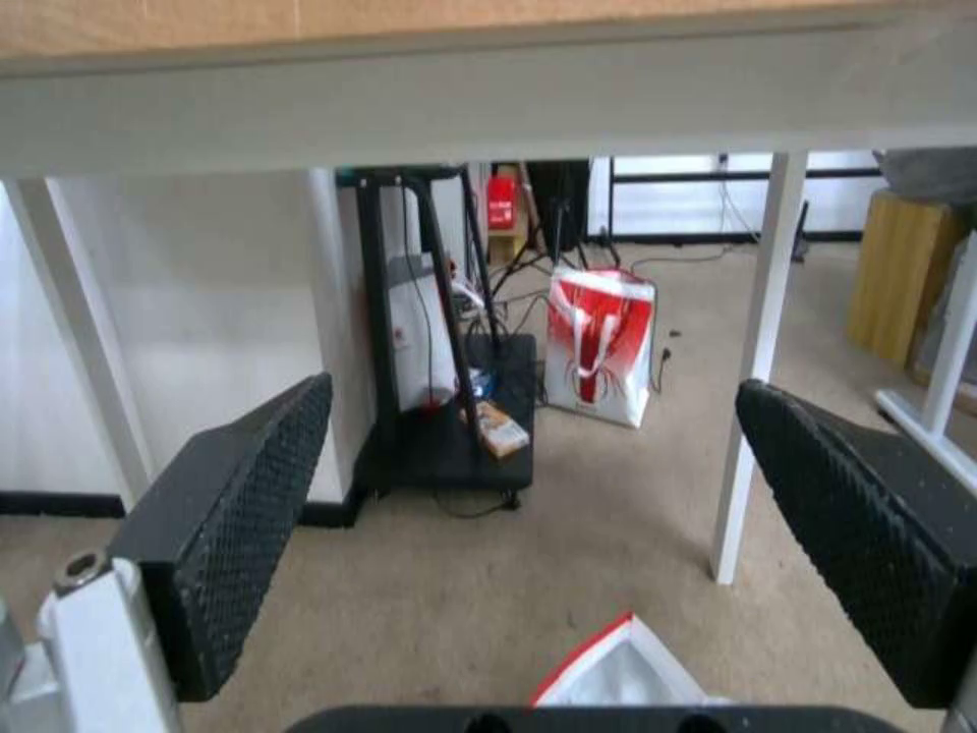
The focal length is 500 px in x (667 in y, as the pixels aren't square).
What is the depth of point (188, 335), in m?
0.971
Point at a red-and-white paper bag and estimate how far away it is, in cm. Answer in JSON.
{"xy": [601, 308], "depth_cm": 130.2}
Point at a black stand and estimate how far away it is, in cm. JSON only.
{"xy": [425, 449], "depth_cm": 116.9}
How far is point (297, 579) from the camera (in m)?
0.973
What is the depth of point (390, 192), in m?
1.144
